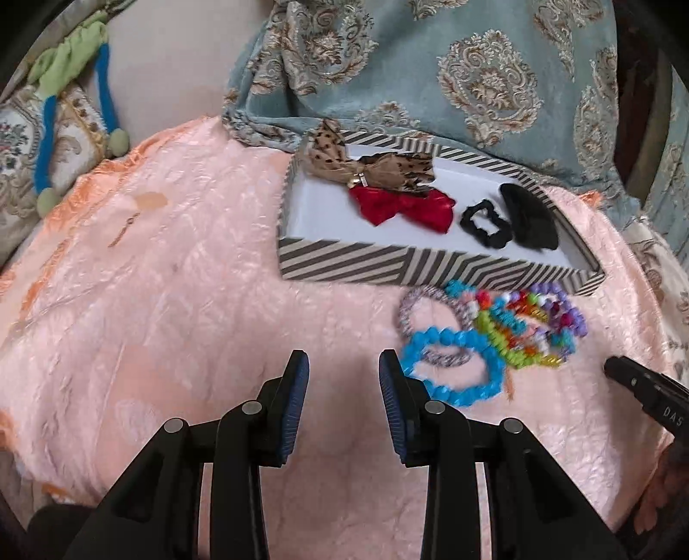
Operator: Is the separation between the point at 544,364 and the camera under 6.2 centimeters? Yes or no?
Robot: no
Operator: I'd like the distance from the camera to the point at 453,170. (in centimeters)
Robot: 33.0 centimeters
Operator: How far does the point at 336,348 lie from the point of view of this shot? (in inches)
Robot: 5.8 inches
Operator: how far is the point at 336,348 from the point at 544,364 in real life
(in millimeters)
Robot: 148 millimeters
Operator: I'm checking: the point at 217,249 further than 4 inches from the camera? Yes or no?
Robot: yes
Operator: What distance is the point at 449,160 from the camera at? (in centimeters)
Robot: 32.1 centimeters
